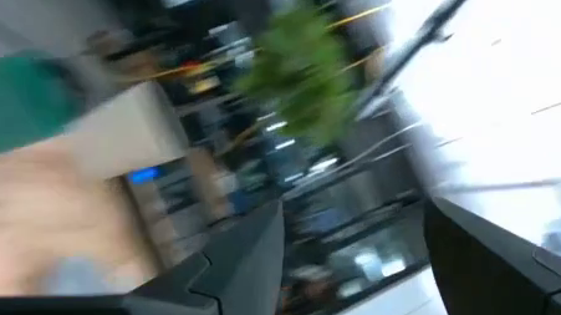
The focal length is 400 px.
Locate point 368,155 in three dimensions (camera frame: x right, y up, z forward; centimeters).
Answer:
(108.3, 3.2, 483.9)

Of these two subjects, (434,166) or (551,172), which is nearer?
(551,172)

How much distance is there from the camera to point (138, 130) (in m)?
0.62

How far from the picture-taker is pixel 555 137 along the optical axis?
2.84 metres

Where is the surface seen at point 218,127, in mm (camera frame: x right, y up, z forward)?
(-666, 329, 4475)

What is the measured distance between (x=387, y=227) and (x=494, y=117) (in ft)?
6.24

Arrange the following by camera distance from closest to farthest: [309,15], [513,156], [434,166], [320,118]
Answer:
[309,15] → [320,118] → [513,156] → [434,166]

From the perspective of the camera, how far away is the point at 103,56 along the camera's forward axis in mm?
4620

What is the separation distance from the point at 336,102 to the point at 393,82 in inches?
154.77

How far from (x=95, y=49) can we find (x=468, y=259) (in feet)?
17.02

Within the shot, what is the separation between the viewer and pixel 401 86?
15.150 ft

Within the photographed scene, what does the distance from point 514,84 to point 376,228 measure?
92.76 inches

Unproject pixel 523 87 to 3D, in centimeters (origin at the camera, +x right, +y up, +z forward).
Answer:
(186.3, 53.4, 291.1)

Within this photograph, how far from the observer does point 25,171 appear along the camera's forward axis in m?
0.51

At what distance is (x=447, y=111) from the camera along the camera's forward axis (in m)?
3.99

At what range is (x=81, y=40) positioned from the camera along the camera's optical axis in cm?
456.3

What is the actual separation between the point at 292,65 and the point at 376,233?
438.8 cm

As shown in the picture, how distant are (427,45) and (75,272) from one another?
339.0 cm

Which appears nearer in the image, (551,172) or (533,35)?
(533,35)

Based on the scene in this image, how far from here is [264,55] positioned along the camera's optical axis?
24.71 inches

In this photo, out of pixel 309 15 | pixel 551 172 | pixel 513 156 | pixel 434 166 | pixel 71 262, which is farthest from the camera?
pixel 434 166

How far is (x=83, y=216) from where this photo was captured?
1.971 ft
